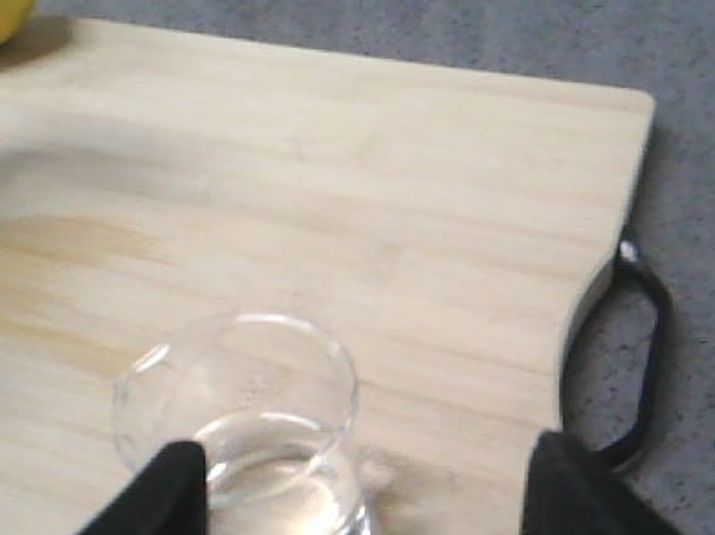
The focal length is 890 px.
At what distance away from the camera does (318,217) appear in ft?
1.041

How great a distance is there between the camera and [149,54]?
1.358ft

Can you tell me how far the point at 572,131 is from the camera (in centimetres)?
34.2

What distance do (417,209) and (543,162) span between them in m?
0.053

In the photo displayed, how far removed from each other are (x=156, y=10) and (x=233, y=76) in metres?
0.121

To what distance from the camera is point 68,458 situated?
249 mm

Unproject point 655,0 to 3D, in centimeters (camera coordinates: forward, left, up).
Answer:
(45.0, -15.0, 13.4)

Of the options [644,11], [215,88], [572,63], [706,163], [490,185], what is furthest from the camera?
[644,11]

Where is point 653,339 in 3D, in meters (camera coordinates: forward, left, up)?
(0.273, -0.090, -0.022)

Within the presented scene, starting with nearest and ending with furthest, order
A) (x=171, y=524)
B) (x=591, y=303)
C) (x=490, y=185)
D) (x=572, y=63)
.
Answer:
(x=171, y=524) < (x=591, y=303) < (x=490, y=185) < (x=572, y=63)

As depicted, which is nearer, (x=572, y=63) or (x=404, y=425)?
(x=404, y=425)

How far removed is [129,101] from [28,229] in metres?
0.085

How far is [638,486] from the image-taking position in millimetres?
247

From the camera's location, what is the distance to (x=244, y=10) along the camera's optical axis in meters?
0.478

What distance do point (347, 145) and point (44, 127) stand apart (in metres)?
0.129

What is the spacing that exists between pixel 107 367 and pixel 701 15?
0.329 metres

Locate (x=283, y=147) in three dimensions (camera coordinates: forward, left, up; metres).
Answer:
(0.351, 0.029, 0.047)

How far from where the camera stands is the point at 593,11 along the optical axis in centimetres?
44.7

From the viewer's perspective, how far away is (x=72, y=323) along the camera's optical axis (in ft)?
0.947

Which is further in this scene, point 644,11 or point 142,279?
point 644,11

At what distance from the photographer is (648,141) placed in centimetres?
33.7

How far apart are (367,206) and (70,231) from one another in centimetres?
10.7

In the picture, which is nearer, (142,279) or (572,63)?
(142,279)
